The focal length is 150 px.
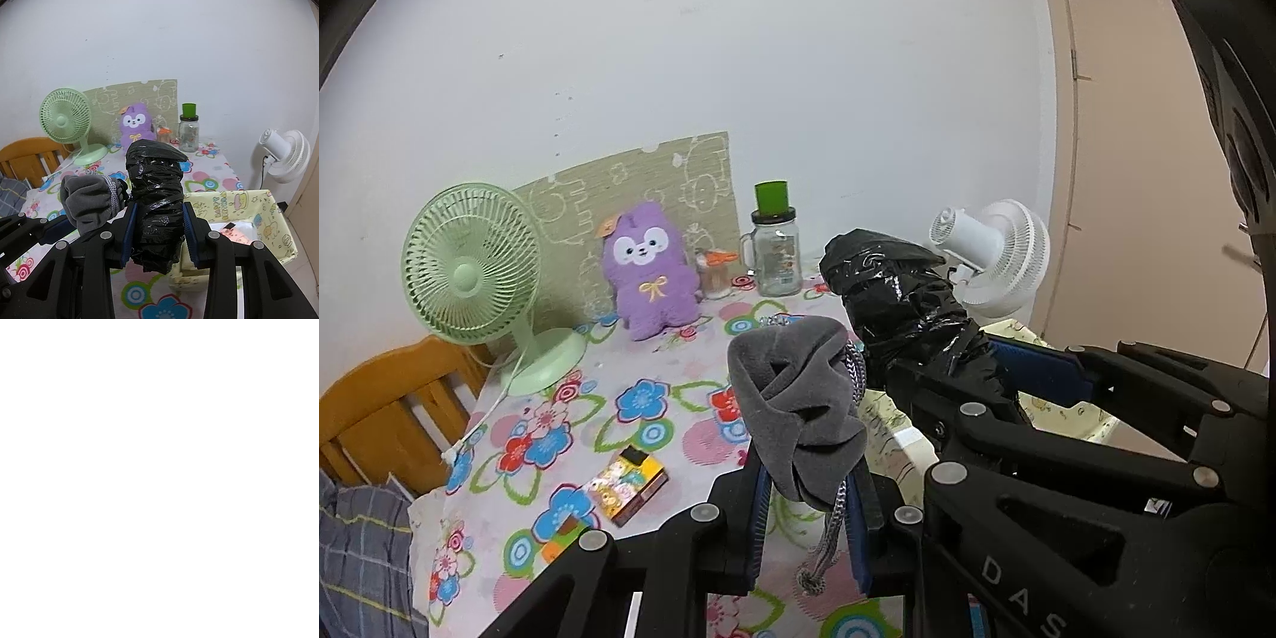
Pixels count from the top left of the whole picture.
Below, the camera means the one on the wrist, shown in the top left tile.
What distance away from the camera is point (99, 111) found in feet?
2.150

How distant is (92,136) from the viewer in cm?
71.8

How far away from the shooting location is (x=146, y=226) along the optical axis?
0.095 metres

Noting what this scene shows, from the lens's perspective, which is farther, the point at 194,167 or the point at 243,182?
the point at 243,182

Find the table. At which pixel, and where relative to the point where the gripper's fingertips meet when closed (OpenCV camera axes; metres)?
(209, 181), offset (0.151, 0.023, 0.307)

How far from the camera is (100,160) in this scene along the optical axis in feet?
1.961

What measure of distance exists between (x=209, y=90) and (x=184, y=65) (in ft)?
0.517

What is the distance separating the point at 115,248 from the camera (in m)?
0.069

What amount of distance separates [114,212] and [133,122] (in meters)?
0.515

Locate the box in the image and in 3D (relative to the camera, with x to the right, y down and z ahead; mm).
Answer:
[281,221], at (208, 101, 179)

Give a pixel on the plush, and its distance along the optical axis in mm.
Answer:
[136,127], 583 mm

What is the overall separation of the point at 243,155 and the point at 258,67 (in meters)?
0.499

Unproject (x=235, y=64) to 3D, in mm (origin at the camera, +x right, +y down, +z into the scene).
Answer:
(348, -446, 533)

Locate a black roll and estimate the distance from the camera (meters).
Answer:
[157, 196], 0.111 meters

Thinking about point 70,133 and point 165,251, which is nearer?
point 165,251

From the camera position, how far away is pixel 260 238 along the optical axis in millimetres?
224

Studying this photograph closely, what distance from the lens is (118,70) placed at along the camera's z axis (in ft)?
1.849

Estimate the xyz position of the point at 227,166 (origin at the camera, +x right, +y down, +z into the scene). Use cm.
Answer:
(23.8, 2.4, 49.3)

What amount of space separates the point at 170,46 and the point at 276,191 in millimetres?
1262

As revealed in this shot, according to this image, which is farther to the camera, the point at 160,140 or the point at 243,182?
the point at 243,182

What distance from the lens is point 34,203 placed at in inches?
14.65
